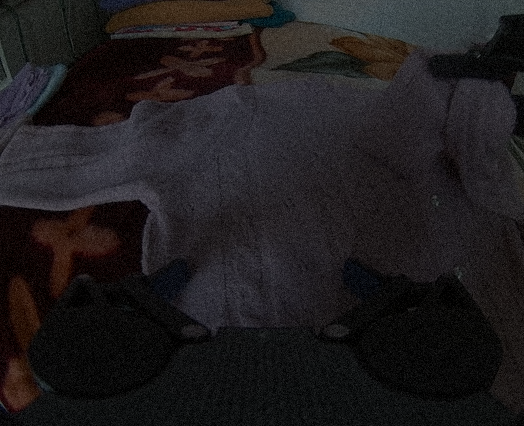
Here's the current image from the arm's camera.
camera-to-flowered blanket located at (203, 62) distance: 41.1 cm.
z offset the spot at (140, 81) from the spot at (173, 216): 16.5 cm.
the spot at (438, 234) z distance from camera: 16.5 cm.
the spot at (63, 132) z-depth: 21.0 cm.
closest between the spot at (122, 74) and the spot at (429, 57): The spot at (429, 57).
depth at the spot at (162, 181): 17.9 cm.
